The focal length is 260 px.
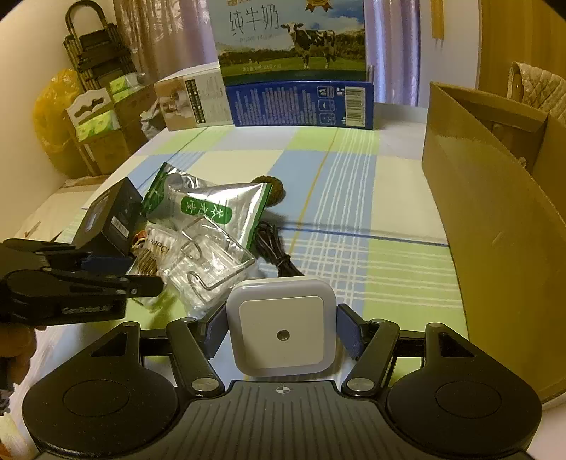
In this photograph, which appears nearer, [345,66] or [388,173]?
[388,173]

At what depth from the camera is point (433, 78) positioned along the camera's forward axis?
0.783 m

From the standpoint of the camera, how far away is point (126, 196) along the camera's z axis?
30.0 cm

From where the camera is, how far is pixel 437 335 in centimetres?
7.5

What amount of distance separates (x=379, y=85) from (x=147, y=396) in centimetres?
149.7

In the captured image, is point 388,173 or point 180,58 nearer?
point 388,173

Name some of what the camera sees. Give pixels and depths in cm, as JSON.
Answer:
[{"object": "tan box", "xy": [191, 103], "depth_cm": 49.2}, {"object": "table", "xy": [354, 184], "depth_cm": 31.9}, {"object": "white night light", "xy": [281, 329], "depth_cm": 12.7}, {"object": "milk box", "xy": [290, 35], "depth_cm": 34.2}, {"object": "blue box", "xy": [301, 104], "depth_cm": 43.3}, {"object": "tall open carton", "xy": [495, 219], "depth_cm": 13.5}]

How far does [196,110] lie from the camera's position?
50.6 centimetres

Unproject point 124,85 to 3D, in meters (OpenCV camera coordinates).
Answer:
(-0.843, -0.847, 1.039)

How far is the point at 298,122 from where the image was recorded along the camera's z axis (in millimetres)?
462

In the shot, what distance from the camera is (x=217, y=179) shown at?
0.369 m

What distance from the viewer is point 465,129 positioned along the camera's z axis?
17.0 cm

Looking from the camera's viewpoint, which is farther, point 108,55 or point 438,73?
point 108,55

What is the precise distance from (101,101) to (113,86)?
13.7 centimetres

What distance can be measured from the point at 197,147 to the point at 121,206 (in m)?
0.230

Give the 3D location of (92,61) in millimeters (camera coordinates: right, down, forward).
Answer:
(-1231, -1188, 1062)

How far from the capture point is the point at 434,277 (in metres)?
0.211

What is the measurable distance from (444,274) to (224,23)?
0.510 meters
